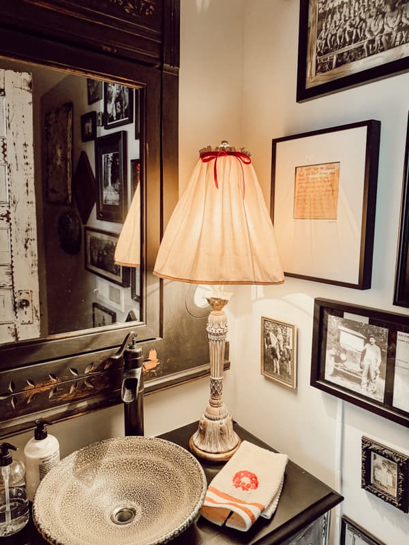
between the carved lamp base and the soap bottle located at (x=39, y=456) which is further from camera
carved lamp base
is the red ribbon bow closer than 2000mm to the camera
yes
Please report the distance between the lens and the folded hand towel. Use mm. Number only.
1068
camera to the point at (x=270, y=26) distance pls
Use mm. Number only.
1265
